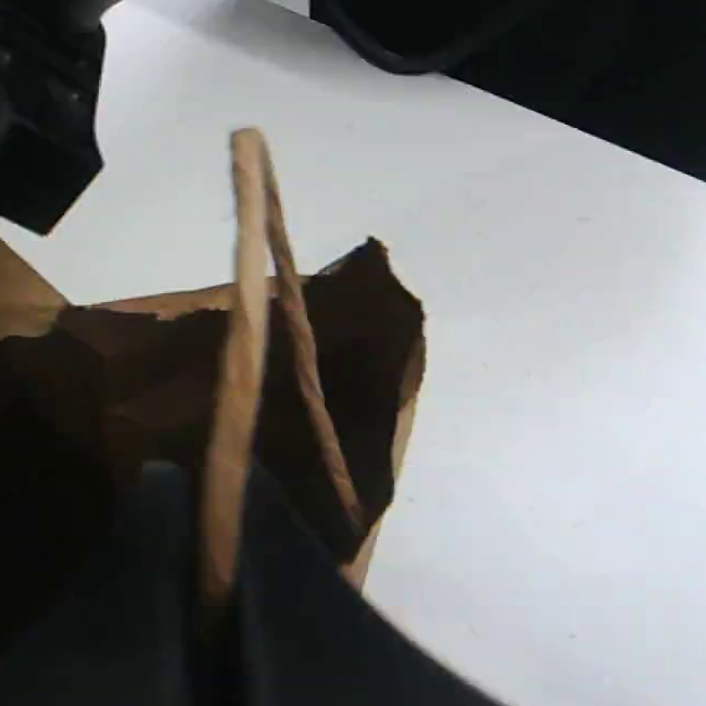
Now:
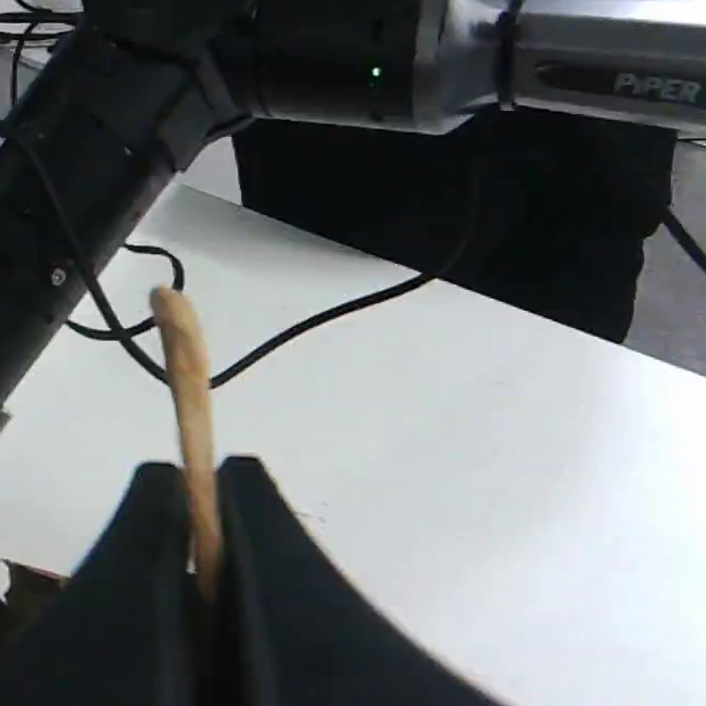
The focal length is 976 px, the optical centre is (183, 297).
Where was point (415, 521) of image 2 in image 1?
[479, 350]
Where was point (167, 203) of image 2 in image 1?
[225, 6]
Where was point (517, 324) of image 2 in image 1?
[609, 156]
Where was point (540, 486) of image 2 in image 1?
[620, 324]
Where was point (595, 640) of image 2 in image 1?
[669, 485]
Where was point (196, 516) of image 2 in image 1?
on the gripper
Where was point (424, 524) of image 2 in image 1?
[488, 353]
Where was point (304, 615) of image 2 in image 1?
on the gripper
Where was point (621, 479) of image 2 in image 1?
out of view
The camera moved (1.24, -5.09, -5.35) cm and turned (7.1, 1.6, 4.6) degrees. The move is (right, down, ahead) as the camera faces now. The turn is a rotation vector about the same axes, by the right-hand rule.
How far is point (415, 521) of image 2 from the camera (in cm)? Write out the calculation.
In image 1: (479, 350)
Lens distortion: small
Without the rotation = (479, 350) rotated by (-7.1, -1.6, -4.6) degrees = (461, 449)
Parallax in y = 449 - 521 = -72 px
Pixels from centre = 449 - 297 = 152 px
Depth = (focal length * move down - pixels from centre * move ahead) / parallax = (976 * (-5.09) - 152 * (-5.35)) / (-72) = (-4967.84 - (-813.2)) / (-72) = -4154.64 / (-72) = 57.7 cm
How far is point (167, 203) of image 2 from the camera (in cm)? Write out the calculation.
In image 1: (225, 6)
Lens distortion: small
Without the rotation = (225, 6) rotated by (-7.1, -1.6, -4.6) degrees = (179, 132)
Parallax in y = 132 - 203 = -71 px
Pixels from centre = 132 - 297 = -165 px
Depth = (focal length * move down - pixels from centre * move ahead) / parallax = (976 * (-5.09) - (-165) * (-5.35)) / (-71) = (-4967.84 - 882.75) / (-71) = -5850.59 / (-71) = 82.4 cm
